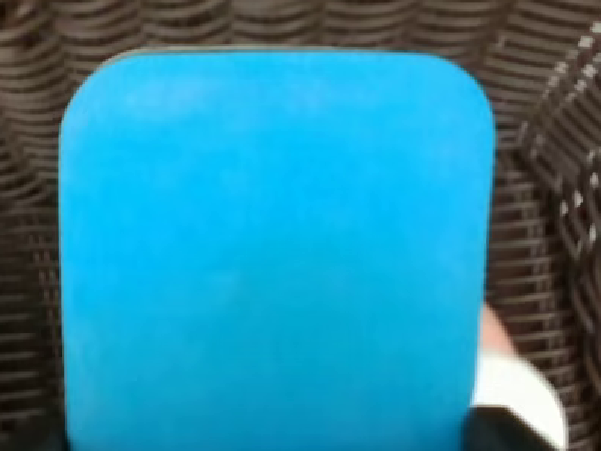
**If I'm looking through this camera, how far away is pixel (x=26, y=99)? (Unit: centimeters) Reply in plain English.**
In camera coordinates, pixel (x=26, y=99) has a depth of 24cm.

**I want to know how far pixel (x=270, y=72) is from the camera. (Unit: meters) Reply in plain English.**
The z-distance from the camera to pixel (x=270, y=72) is 0.10m.

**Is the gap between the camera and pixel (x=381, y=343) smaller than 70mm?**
no

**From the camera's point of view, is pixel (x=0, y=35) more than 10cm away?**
yes

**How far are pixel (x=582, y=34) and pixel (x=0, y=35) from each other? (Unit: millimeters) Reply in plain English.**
distance from pixel (x=582, y=34) to pixel (x=0, y=35) is roughly 143mm

